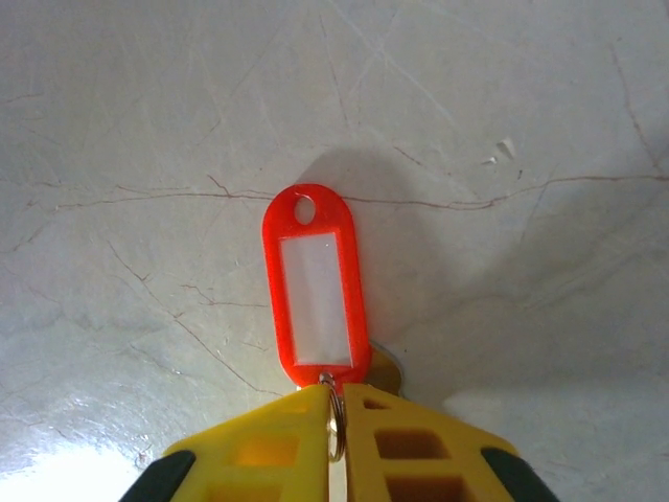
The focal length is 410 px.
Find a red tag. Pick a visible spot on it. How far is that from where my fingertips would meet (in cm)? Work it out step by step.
Where the fingertips would meet: at (336, 407), depth ≈ 9.3 cm
Red tag: at (309, 256), depth ≈ 9.4 cm
Ahead = object depth − fingertip depth = 9.4 − 9.3 = 0.1 cm
Right of the fingertips ≈ -0.6 cm
Down from the fingertips ≈ -3.4 cm
Total distance = √(ahead² + right² + down²) = √(0.1² + (-0.6)² + (-3.4)²) = 3.5 cm
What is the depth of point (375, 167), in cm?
8.6
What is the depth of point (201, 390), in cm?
11.6
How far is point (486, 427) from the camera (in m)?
0.09
